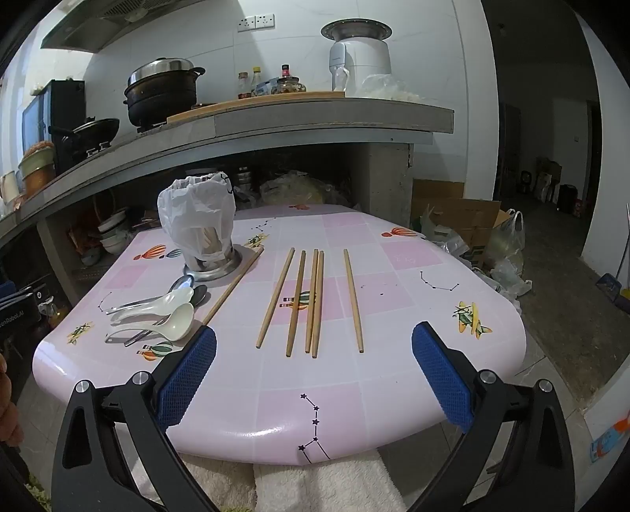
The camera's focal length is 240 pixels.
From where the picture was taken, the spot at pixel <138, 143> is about 45.5 centimeters away.
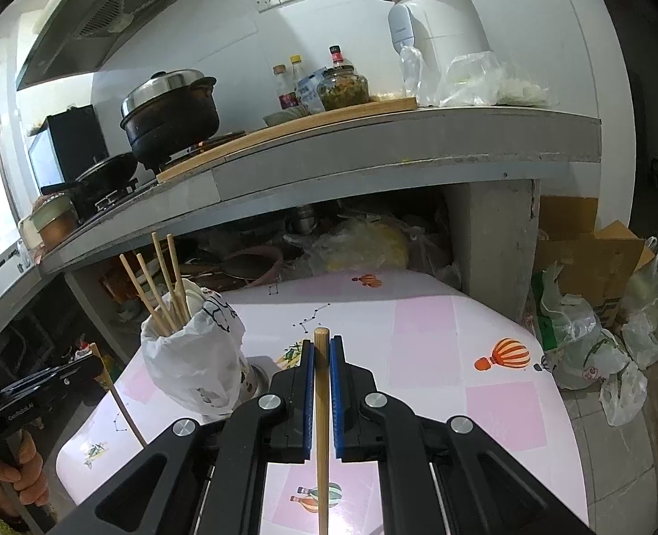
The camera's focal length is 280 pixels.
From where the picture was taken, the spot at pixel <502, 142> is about 28.1 centimeters away.
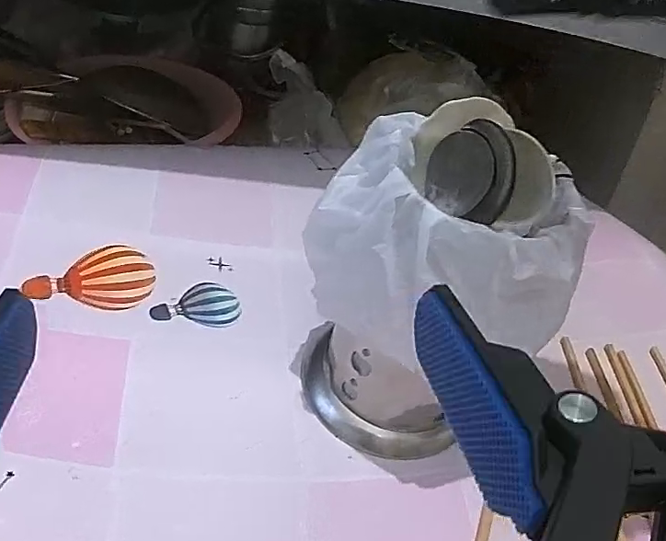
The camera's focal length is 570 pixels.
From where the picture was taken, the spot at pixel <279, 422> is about 33.3 centimeters away.
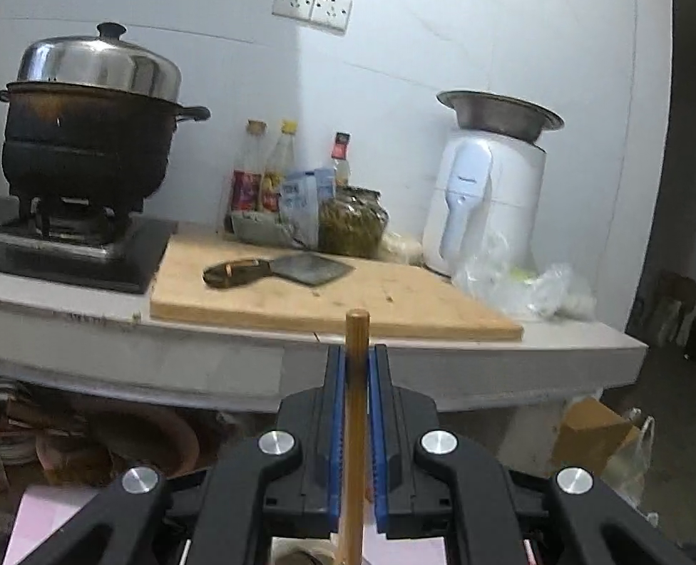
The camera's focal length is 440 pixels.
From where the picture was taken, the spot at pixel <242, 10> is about 79.5 centimeters away.
